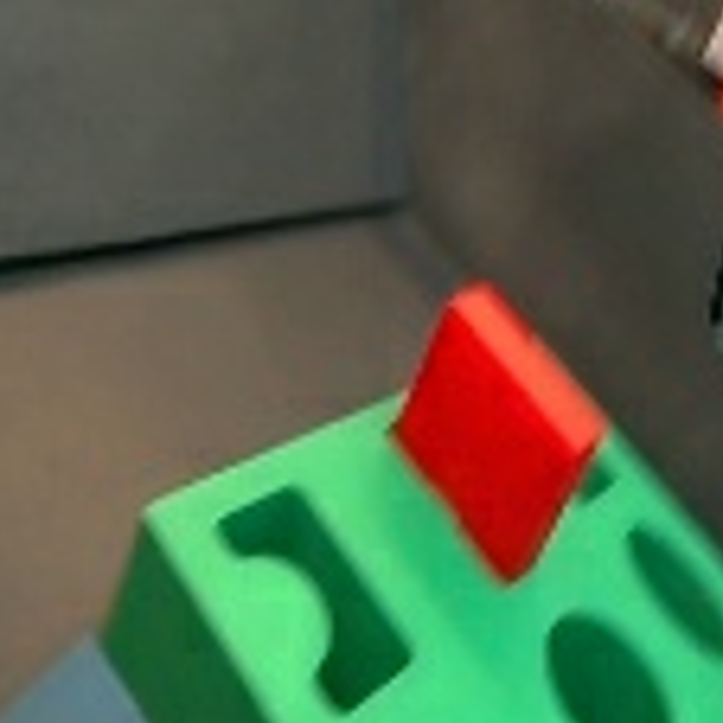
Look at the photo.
(1) What depth would a depth sensor at the camera report for point (707, 188)?
1) 52.0 centimetres
2) 200.5 centimetres
3) 102.1 centimetres
4) 393.7 centimetres
Solution: 1
(2) What depth would a depth sensor at the camera report for point (534, 694)?
1) 33.7 centimetres
2) 57.5 centimetres
Solution: 1
(3) What depth would a depth sensor at the camera report for point (374, 419)?
1) 20.9 centimetres
2) 72.5 centimetres
3) 39.0 centimetres
4) 135.0 centimetres
Solution: 3
